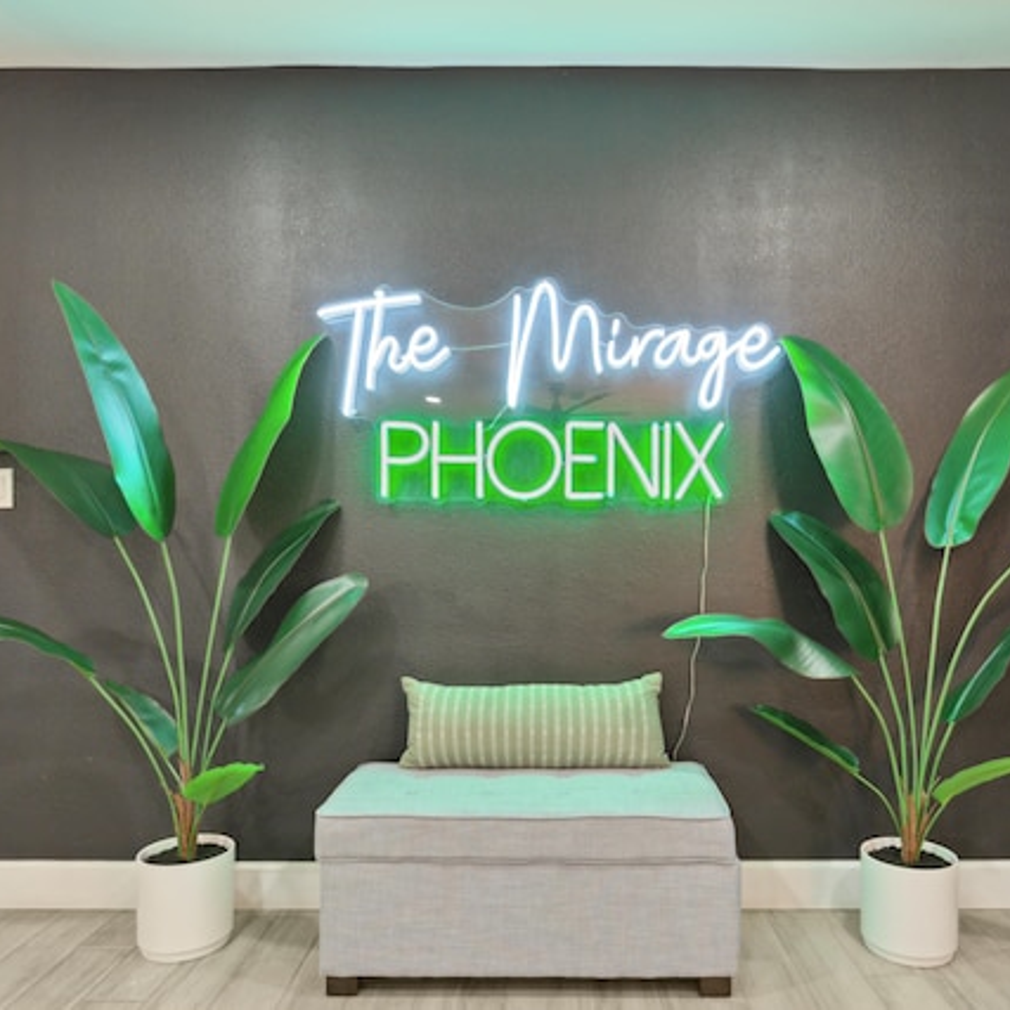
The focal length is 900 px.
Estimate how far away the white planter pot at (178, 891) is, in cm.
236.5
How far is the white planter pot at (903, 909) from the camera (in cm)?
234.2
